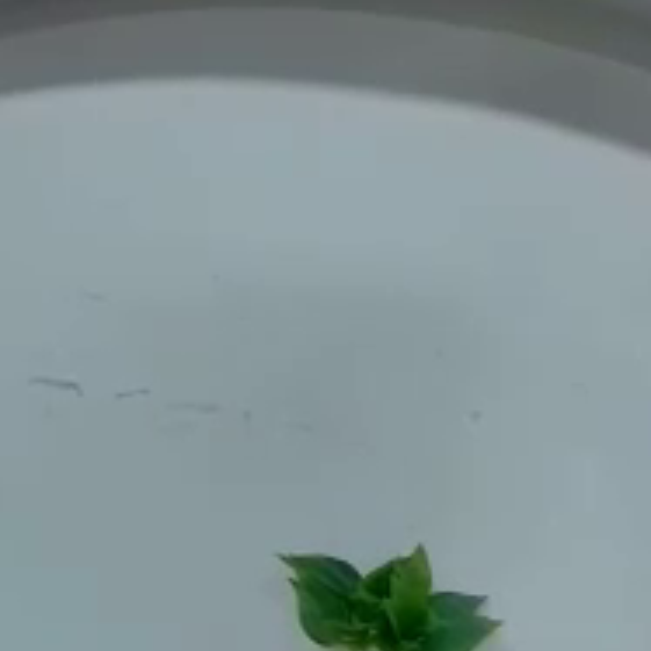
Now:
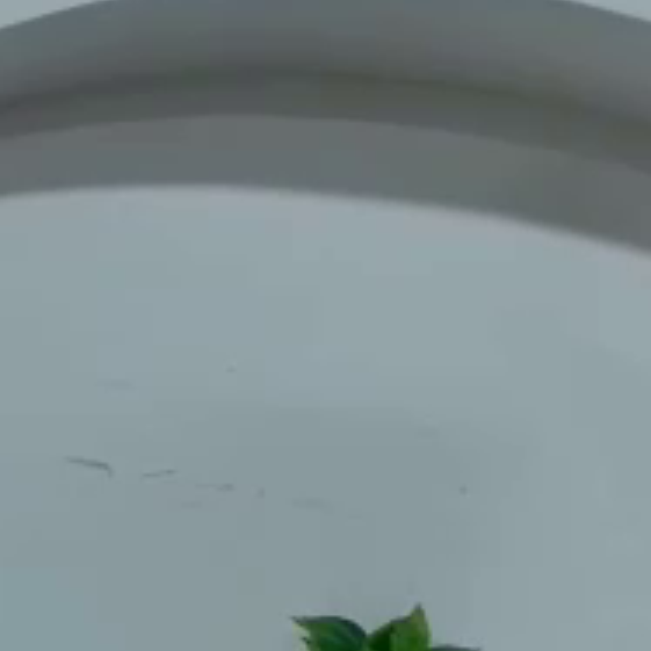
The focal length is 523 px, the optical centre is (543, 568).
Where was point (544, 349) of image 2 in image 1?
[570, 263]
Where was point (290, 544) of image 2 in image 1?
[277, 474]
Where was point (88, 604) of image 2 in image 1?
[53, 542]
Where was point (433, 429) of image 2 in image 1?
[442, 347]
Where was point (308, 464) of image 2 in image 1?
[299, 383]
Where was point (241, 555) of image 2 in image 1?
[222, 485]
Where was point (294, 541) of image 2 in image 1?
[281, 470]
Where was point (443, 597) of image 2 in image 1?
[441, 535]
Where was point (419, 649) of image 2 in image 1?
[421, 594]
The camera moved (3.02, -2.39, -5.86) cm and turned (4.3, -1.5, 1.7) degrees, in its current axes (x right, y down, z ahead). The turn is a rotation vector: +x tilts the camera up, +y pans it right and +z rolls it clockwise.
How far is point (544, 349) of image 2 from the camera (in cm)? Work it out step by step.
Match in image 1: (570, 263)
Lens distortion: too large to triangulate
Depth by eye ≈ 55.1 cm
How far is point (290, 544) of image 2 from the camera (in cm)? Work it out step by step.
Match in image 1: (277, 474)
Lens distortion: too large to triangulate
Depth by eye ≈ 56.9 cm
